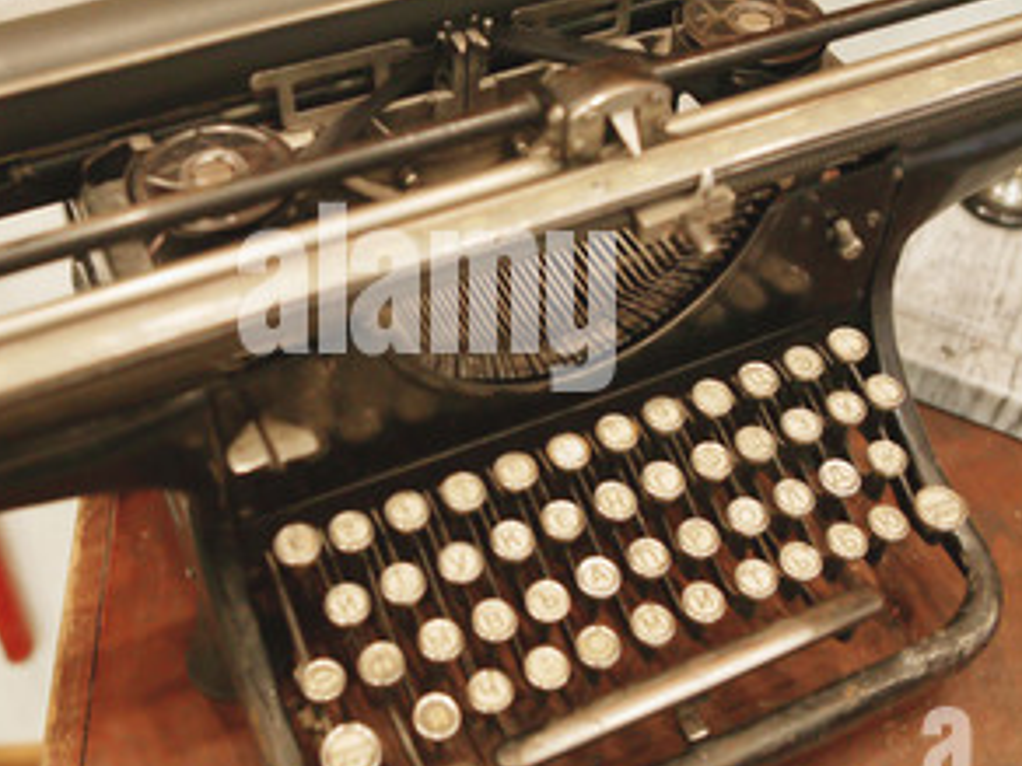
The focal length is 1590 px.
Which of the typewriter keyboard seen at 607,592 and the metal bracket seen at 323,71 is the physically bigger object? The typewriter keyboard
Along the viewing direction, how far away is the typewriter keyboard seen at 607,592? 23.3 inches
